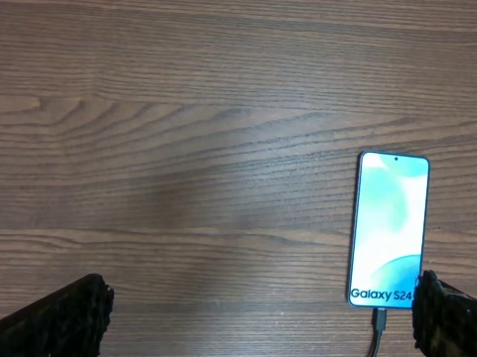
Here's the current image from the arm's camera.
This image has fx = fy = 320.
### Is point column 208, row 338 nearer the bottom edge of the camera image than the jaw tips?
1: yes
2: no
1

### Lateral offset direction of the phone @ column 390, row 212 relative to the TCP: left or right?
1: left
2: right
2

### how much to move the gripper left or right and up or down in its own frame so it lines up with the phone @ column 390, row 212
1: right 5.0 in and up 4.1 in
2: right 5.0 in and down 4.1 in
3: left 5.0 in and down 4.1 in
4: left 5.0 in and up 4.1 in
2

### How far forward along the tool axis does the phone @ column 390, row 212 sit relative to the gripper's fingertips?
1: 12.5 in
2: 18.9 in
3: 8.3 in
3

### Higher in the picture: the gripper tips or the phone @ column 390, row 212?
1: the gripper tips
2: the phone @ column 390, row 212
2

